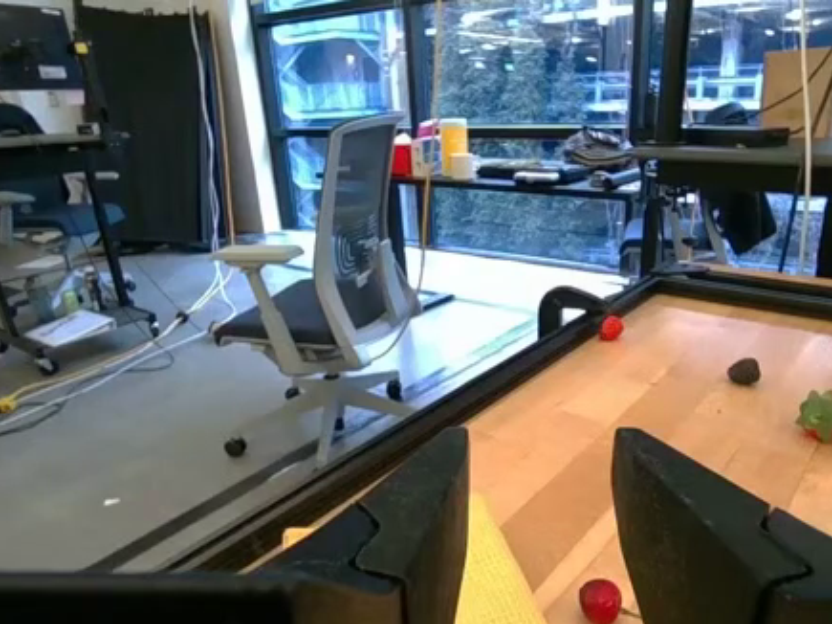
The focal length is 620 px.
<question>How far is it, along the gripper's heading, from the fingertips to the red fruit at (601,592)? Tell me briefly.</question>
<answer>Around 15.8cm to go.</answer>
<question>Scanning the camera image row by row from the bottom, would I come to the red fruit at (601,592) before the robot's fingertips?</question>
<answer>Yes.</answer>
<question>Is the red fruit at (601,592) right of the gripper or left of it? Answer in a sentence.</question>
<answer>It's right for the red fruit at (601,592).</answer>
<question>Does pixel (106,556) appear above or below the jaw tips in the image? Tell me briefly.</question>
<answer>Pixel (106,556) appears below the jaw tips in the image.</answer>
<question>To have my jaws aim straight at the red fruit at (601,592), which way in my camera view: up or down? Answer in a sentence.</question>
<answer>Go down.</answer>
